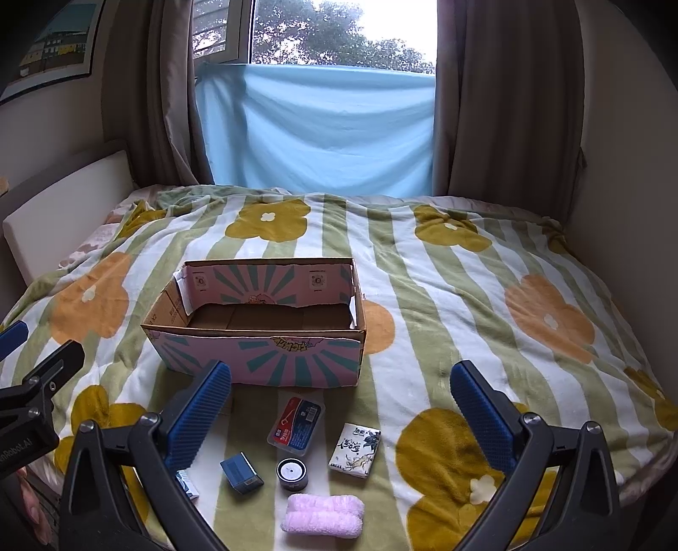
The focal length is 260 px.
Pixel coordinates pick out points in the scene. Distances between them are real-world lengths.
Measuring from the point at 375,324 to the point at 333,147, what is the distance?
0.916 metres

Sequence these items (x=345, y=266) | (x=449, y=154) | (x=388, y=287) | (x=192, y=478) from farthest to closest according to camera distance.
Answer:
1. (x=449, y=154)
2. (x=388, y=287)
3. (x=345, y=266)
4. (x=192, y=478)

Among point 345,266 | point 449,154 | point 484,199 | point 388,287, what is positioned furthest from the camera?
point 484,199

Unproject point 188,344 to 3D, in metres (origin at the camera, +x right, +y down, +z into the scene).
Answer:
(-0.200, 0.074, 0.298)

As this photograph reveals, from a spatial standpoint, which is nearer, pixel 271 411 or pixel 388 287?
pixel 271 411

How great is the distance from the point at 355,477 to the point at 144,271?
58.6 centimetres

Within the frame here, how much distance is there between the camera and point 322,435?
0.984ft

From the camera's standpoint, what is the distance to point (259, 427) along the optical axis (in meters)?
0.305

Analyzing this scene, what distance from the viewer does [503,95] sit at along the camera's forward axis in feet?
2.138

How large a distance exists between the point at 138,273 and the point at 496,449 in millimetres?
663

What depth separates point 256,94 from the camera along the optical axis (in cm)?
86.3

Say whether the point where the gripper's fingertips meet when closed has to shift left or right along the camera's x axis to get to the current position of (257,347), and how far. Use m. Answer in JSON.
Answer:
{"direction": "left", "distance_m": 0.100}

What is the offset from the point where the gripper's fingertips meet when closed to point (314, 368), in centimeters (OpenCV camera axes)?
(-3.3, 6.6, 19.2)

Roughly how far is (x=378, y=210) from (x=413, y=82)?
66.9 cm

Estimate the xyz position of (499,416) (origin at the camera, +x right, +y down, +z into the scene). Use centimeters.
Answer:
(5.3, 4.2, 6.6)

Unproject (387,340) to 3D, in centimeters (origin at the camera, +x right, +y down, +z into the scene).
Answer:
(7.7, 8.2, 40.5)

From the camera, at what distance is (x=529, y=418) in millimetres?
61

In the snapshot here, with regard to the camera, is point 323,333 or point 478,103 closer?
point 323,333

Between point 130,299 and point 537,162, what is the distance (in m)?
1.521

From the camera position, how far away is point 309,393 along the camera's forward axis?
13.49 inches

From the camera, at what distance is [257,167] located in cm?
107.9

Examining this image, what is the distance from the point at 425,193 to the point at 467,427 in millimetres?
1105

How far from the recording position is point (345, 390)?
34.3 centimetres

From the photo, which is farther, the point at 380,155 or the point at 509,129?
the point at 380,155

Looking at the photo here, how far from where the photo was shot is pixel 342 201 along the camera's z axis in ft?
2.717

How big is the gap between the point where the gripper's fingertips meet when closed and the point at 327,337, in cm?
16.5

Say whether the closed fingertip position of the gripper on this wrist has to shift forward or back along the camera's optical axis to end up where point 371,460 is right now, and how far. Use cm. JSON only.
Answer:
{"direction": "forward", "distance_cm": 12.1}
